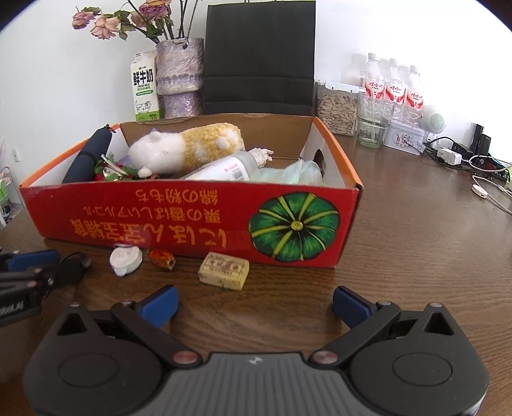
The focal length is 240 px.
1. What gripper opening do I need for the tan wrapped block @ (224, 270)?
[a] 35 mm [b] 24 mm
b
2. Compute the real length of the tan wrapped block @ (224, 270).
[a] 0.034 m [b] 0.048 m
a
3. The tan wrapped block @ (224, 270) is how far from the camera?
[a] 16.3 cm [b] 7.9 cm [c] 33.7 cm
a
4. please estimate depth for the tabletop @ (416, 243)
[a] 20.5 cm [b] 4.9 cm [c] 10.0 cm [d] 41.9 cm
a
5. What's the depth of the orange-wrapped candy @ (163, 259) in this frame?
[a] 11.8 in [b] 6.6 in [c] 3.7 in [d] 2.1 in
b
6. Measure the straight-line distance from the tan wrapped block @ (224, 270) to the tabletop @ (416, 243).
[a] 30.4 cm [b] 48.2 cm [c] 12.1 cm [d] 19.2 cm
d
